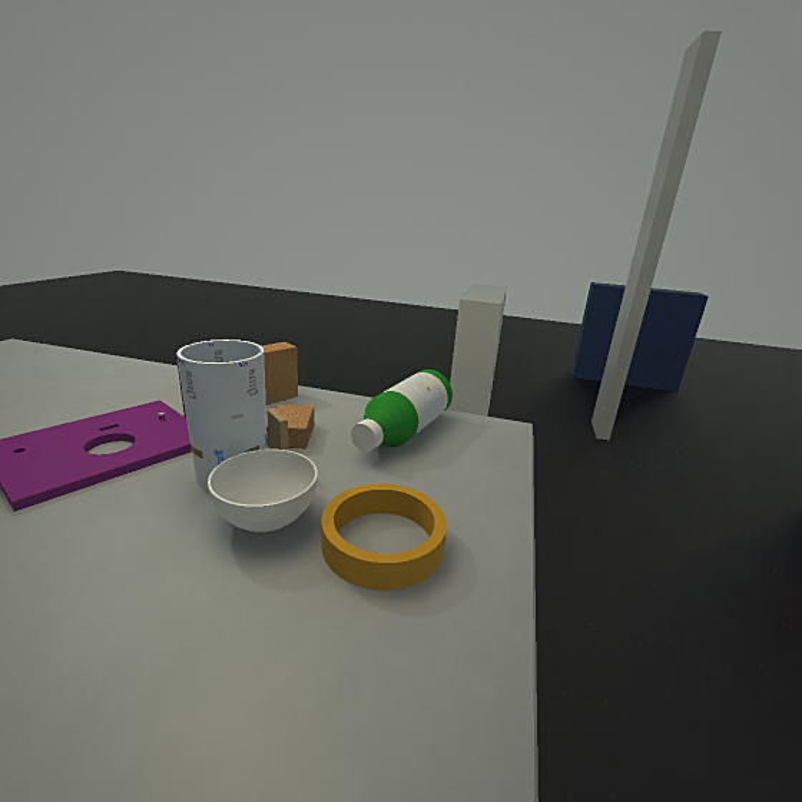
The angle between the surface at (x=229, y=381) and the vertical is 1°.
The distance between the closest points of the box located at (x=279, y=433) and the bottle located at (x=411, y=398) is 6.1 centimeters.
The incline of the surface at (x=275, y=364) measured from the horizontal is 90°.
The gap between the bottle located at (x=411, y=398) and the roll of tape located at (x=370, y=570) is 6.3 centimeters.
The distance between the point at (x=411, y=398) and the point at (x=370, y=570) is 21.7 centimeters.
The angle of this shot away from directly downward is 67°.
